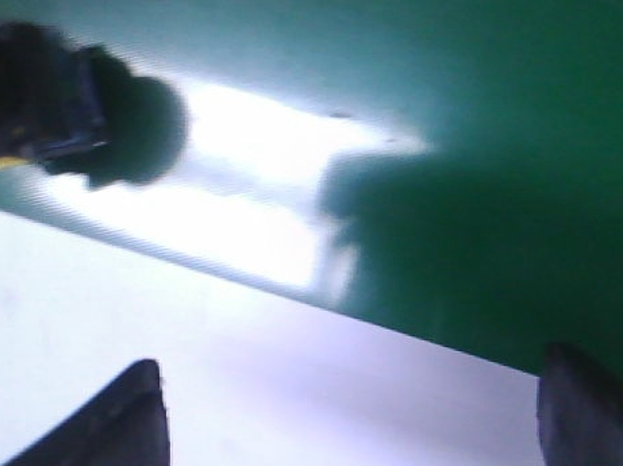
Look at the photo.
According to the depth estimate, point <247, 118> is 0.202 m from the camera.
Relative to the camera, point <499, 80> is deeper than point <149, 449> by 0.088 m.
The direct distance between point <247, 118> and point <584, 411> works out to 0.137 m.
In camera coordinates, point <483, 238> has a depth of 0.196 m.
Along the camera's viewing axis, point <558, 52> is 0.190 m out.
